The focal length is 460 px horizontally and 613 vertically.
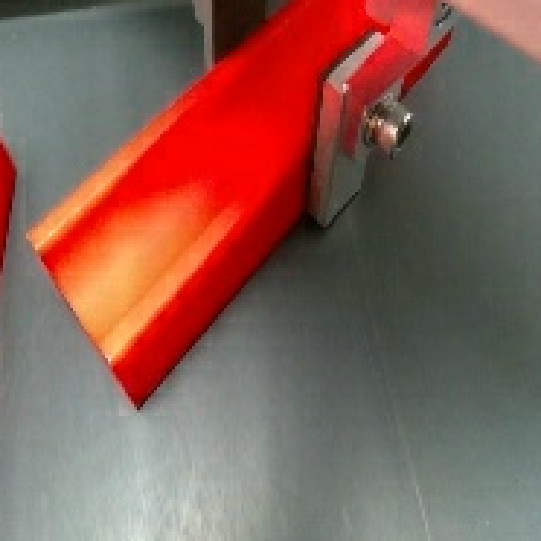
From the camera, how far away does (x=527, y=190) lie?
14.6 centimetres

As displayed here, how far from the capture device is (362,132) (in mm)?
110

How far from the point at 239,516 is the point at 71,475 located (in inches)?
1.65

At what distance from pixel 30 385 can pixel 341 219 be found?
0.095 metres

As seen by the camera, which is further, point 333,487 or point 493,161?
point 493,161

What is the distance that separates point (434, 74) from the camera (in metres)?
0.167

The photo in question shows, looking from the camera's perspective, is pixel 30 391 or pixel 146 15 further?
pixel 146 15

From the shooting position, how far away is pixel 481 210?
0.143 m

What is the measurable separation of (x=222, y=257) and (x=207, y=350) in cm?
2.3

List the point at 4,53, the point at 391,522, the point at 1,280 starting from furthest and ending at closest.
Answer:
1. the point at 4,53
2. the point at 1,280
3. the point at 391,522

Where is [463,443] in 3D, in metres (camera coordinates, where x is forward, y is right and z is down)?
(0.115, 0.047, 0.032)

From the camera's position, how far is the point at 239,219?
0.114 meters

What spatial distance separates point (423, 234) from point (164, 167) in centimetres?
7.8

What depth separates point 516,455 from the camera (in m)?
0.114

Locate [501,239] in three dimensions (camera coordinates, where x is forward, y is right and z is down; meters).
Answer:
(0.139, 0.069, -0.007)

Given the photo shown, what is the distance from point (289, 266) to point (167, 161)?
0.042 metres

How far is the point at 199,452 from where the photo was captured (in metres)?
0.114

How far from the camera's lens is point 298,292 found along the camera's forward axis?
132mm

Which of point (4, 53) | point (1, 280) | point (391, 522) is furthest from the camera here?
point (4, 53)

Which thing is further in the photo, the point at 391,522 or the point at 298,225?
the point at 298,225

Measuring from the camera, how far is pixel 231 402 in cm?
11.9

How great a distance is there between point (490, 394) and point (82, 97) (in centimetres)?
15.1

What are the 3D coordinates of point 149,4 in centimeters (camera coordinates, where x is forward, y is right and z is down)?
(18.4, -5.1, -8.4)
